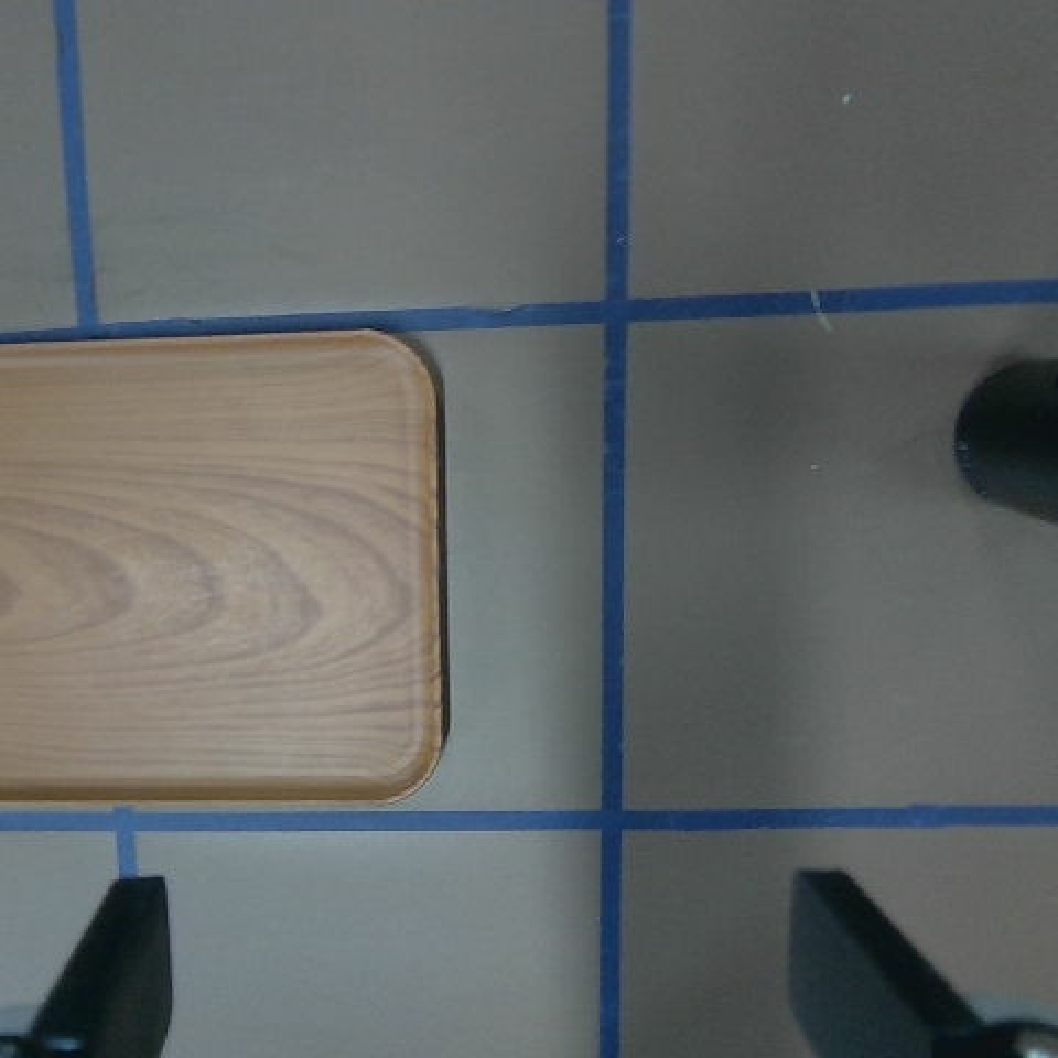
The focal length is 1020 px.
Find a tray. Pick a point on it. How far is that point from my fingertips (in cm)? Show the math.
Where the fingertips would meet: at (473, 899), depth ≈ 16.0 cm
Tray: at (115, 571), depth ≈ 49.0 cm
Ahead = object depth − fingertip depth = 49.0 − 16.0 = 33.0 cm
Right of the fingertips ≈ -14.6 cm
Down from the fingertips ≈ -3.9 cm
Straight-line distance = √(ahead² + right² + down²) = √(33.0² + (-14.6)² + (-3.9)²) = 36.3 cm
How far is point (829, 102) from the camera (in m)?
0.433
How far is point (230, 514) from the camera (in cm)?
48.0
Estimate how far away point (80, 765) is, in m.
0.508
